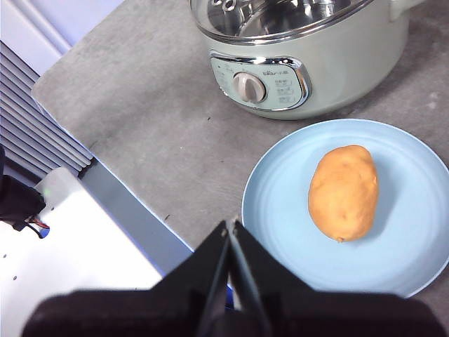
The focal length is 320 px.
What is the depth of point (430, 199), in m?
0.30
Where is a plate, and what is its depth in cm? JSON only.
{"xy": [401, 255], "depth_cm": 28.8}
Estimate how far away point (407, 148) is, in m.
0.33
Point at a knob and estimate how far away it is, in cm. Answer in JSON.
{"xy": [250, 88], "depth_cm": 34.5}
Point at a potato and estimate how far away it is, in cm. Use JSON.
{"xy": [344, 192], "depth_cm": 27.8}
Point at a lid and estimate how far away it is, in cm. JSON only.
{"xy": [259, 24], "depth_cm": 41.7}
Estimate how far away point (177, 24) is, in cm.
63.5
